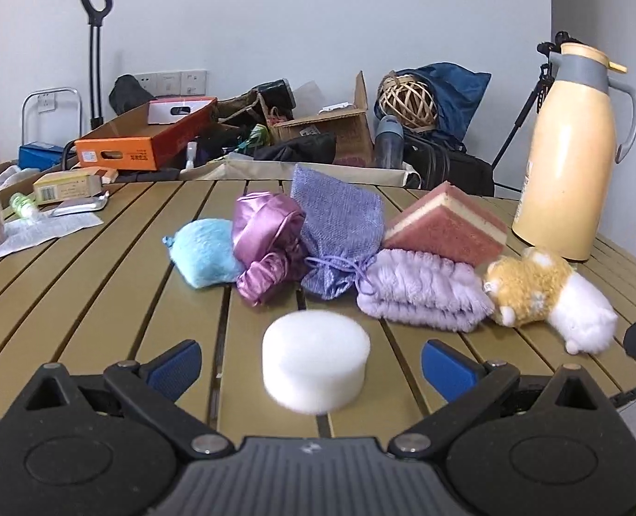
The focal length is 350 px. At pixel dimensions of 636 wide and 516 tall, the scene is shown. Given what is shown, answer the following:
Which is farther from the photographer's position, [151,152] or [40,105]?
[40,105]

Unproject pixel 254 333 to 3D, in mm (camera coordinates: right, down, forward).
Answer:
(-45, 53, 238)

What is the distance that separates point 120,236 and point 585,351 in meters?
0.50

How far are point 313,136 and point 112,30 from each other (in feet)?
2.97

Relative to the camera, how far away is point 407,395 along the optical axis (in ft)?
0.63

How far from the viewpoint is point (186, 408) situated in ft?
0.56

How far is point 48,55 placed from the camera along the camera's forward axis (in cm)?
81.6

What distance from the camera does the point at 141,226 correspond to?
0.40 metres

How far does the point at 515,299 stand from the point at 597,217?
1.009 ft

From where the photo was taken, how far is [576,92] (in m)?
0.34

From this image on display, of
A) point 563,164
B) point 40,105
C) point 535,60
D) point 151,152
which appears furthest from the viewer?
point 535,60

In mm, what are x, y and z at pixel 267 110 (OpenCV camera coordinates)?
(-139, -408, 887)

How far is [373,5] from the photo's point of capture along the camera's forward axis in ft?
3.13

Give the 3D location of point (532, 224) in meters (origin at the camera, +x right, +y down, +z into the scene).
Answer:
(0.311, -0.048, 0.431)

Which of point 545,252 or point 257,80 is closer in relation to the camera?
point 545,252

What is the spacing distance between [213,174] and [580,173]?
24.67 inches

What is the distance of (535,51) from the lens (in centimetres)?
106.6

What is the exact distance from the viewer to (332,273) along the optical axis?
0.26 m

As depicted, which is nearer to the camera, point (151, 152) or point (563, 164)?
point (563, 164)

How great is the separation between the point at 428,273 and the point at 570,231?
0.31m

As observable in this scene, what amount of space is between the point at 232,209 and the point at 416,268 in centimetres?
30.3

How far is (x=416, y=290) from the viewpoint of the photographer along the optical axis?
24.1 centimetres

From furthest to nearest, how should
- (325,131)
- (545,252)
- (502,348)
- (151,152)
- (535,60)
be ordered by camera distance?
1. (535,60)
2. (325,131)
3. (151,152)
4. (545,252)
5. (502,348)
